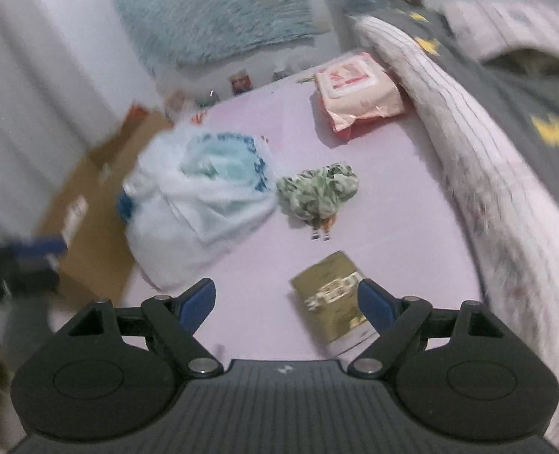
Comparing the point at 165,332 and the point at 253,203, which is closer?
the point at 165,332

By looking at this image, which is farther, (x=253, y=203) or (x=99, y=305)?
(x=253, y=203)

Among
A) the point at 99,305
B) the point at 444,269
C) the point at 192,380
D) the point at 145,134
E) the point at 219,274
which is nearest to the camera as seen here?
the point at 192,380

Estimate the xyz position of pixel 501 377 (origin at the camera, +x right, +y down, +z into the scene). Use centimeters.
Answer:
(5.3, 3.6, 4.3)

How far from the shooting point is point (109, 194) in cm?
37.7

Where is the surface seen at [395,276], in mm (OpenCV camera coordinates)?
(108, 46, 243)

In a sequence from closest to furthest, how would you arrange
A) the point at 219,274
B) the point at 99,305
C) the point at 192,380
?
the point at 192,380, the point at 99,305, the point at 219,274

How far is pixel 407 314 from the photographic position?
80 millimetres

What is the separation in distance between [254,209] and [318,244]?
90 mm

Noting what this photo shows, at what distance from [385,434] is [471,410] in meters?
0.02

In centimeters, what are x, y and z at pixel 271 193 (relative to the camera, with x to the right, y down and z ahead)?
(-1.0, -4.2, 34.6)

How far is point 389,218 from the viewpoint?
0.28 m

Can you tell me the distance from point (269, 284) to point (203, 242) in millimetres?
90

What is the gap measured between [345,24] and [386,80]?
4.480ft

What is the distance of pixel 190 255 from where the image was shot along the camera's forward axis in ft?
1.03

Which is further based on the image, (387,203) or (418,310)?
(387,203)

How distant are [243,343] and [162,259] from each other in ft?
0.45

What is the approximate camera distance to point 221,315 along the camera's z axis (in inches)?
11.17

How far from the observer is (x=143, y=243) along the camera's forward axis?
30.1 centimetres

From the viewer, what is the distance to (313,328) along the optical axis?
24.1 cm

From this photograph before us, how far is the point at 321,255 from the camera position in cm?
29.0

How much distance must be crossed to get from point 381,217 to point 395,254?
5.1 cm

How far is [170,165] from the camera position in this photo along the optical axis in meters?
0.33
